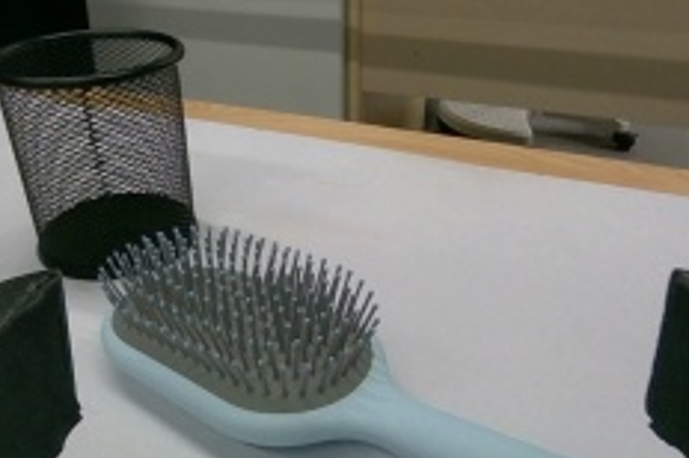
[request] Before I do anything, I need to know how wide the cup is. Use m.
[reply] Maybe 0.078m.
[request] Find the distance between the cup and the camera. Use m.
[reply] Depth: 0.260m.
